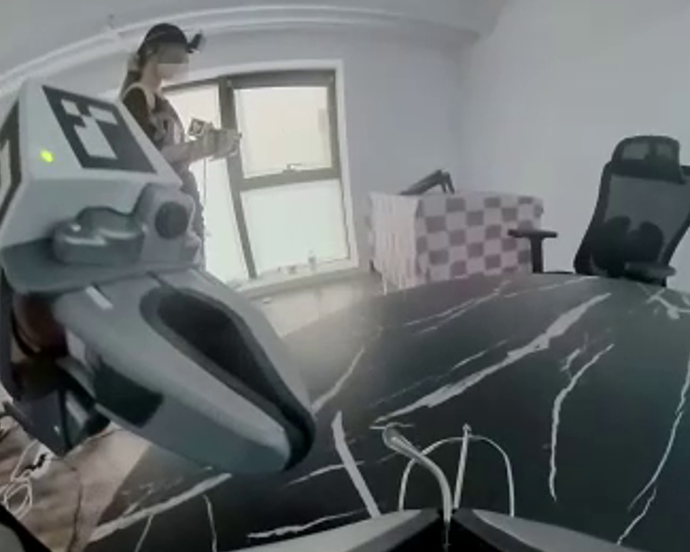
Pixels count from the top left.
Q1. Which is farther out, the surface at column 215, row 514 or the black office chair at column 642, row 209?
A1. the black office chair at column 642, row 209

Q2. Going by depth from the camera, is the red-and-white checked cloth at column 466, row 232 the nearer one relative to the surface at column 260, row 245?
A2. yes

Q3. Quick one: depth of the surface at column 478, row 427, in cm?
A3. roughly 18.8 cm

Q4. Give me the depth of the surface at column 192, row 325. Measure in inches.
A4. roughly 6.2 in

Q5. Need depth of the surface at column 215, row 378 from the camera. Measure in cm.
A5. roughly 11.7 cm

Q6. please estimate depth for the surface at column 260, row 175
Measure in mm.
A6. roughly 3040 mm

